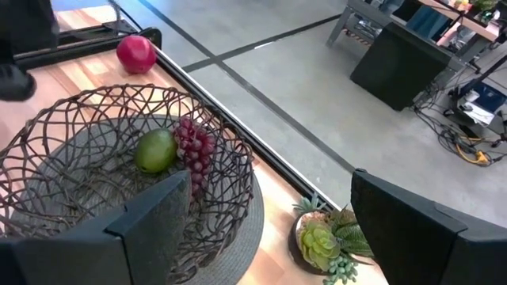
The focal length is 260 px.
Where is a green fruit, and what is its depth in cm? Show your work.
Position in the image: (157, 146)
Edges: (155, 130), (155, 172)
Size in the image = 172 - 130 = 42 px
Real size ≈ 6.8 cm
Depth = focal length · real size / size in the image = 260 · 6.8 / 42 = 42.1 cm
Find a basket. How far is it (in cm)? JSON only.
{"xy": [71, 176], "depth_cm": 39.7}
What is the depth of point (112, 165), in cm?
43.7
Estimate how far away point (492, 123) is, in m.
2.51
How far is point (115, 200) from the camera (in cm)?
40.5
